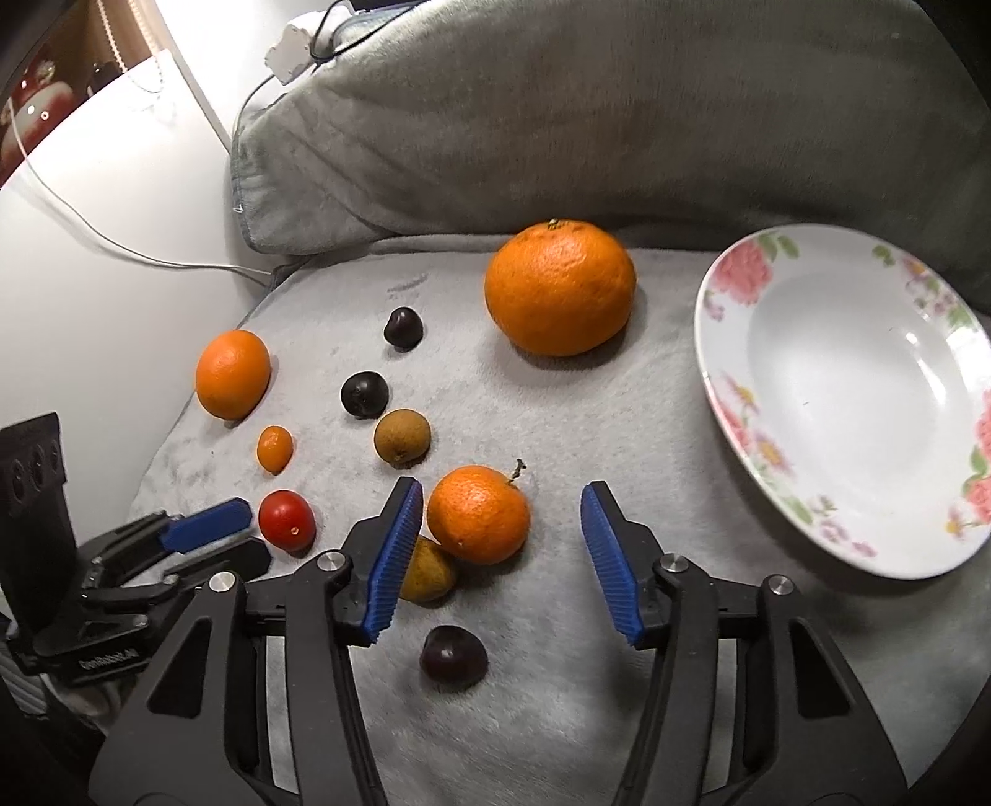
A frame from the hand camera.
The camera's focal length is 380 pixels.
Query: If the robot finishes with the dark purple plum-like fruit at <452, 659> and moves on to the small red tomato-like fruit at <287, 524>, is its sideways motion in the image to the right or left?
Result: left
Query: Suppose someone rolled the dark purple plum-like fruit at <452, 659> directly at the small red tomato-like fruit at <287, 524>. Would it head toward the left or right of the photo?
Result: left
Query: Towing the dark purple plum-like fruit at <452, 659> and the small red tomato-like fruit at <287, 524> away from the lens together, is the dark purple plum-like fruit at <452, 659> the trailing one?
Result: yes
